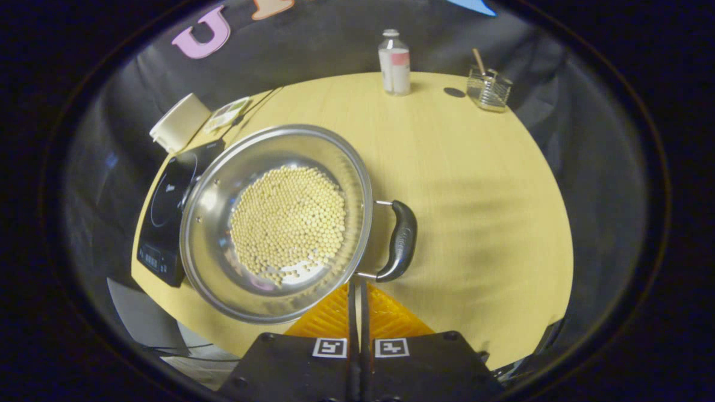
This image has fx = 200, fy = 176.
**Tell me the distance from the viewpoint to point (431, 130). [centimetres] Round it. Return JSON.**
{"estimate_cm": 30}

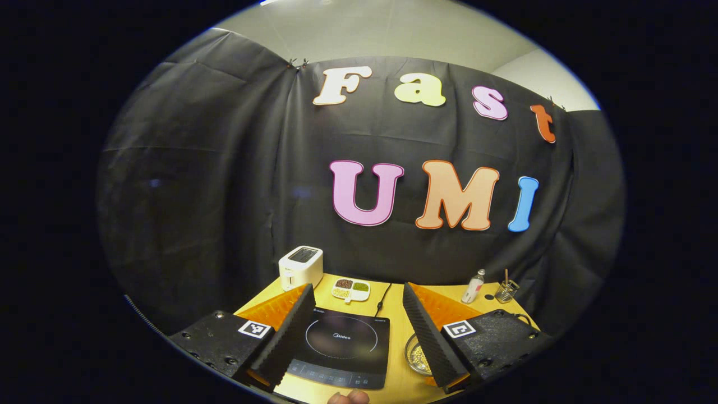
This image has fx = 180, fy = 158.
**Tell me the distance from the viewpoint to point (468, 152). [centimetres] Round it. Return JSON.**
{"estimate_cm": 58}

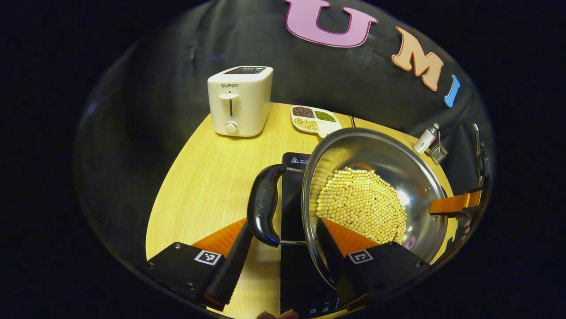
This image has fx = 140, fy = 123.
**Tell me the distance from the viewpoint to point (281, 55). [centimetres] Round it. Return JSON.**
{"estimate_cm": 33}

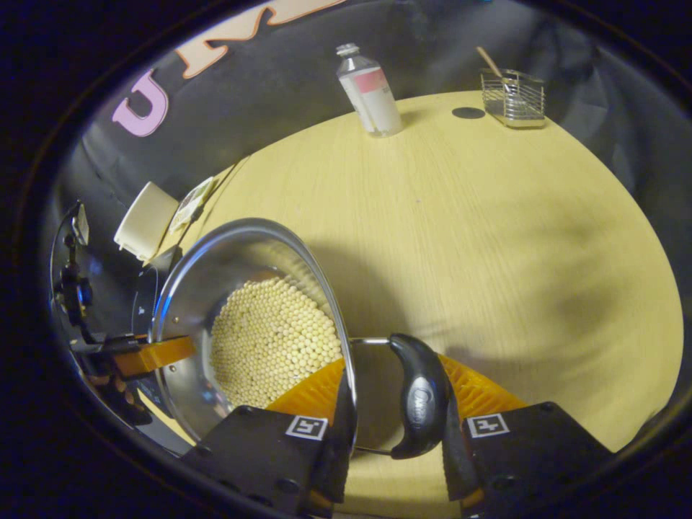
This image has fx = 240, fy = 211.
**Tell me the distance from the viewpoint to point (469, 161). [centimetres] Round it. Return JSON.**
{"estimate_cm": 22}

